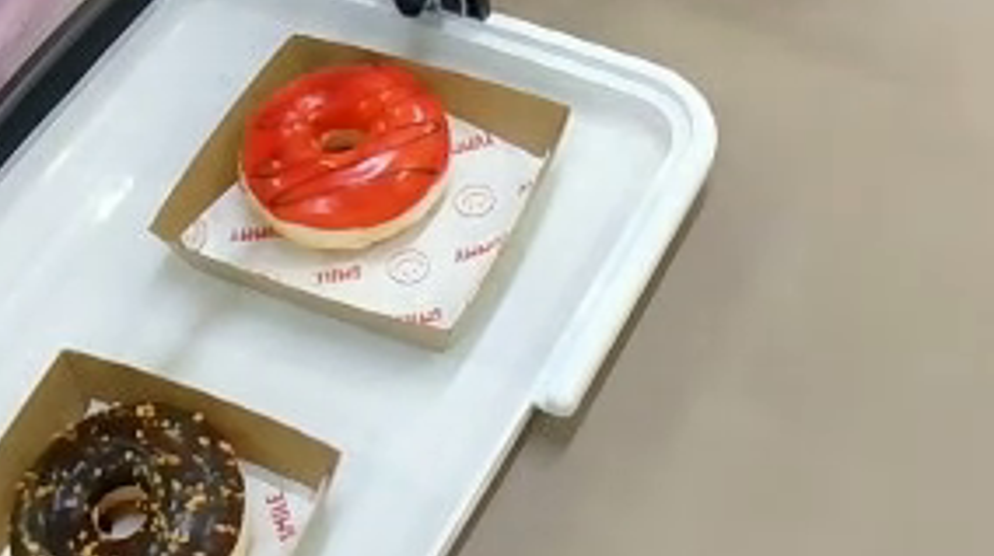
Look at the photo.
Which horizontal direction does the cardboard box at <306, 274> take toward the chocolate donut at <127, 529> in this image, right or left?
left

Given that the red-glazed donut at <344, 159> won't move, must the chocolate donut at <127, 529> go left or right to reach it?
right

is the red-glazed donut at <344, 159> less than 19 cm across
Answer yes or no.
yes

